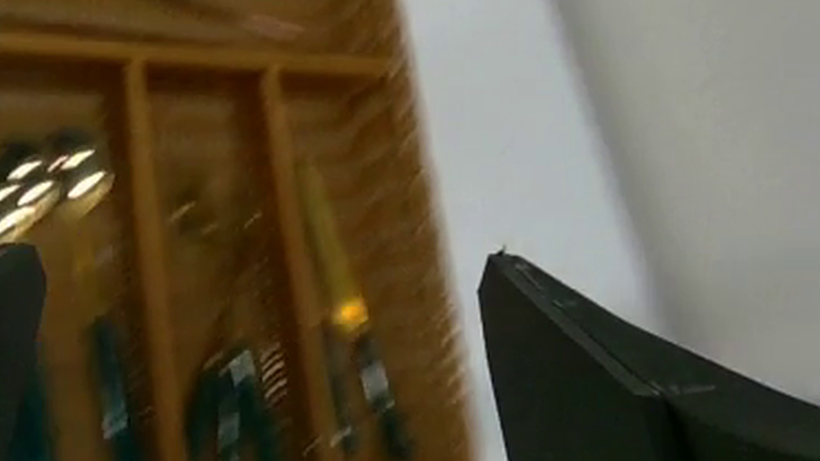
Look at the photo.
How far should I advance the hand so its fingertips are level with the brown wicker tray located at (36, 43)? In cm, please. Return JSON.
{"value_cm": 23.7}
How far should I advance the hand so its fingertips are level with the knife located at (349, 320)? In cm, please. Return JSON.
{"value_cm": 19.0}
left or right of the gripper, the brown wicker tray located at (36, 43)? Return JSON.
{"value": "left"}
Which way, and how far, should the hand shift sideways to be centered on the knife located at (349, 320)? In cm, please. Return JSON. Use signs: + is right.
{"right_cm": 4.2}
